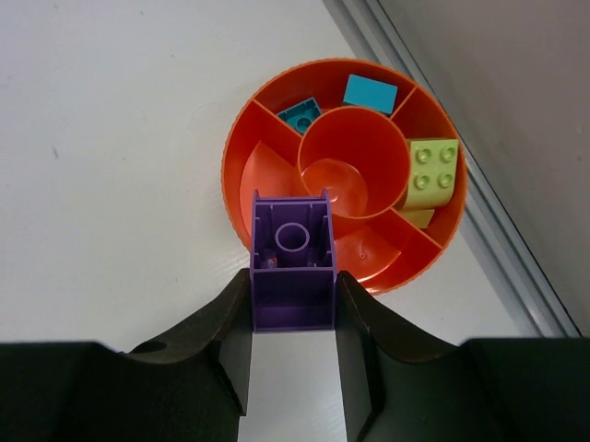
pixel x=50, y=24/pixel x=255, y=326 farther from lens ... pixel x=50, y=24
measured depth of pixel x=131, y=315 (inches) ... 11.5
farther from camera (pixel x=340, y=177 vs pixel x=320, y=226) ... pixel x=340, y=177
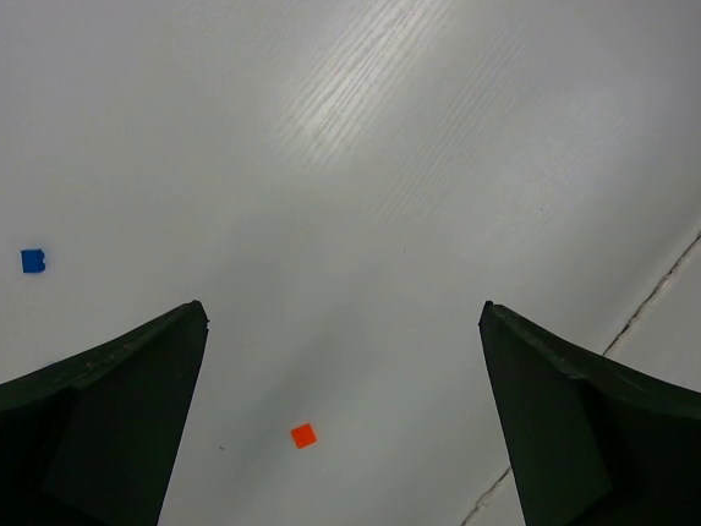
measured depth of pixel x=335, y=168 (inches) ... 13.6
farther from camera (pixel x=152, y=211 vs pixel x=436, y=519) ... pixel x=436, y=519
